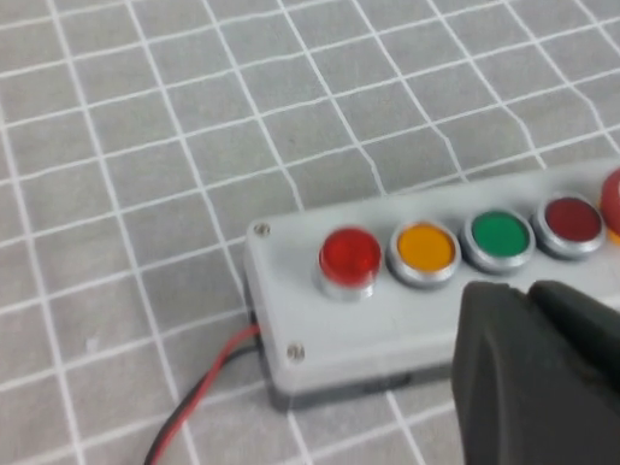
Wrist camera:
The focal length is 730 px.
To grasp the button located at (496,239), the gripper must open about 2.9 centimetres.
The distance from the camera to the button located at (496,239) is 30.2 centimetres.
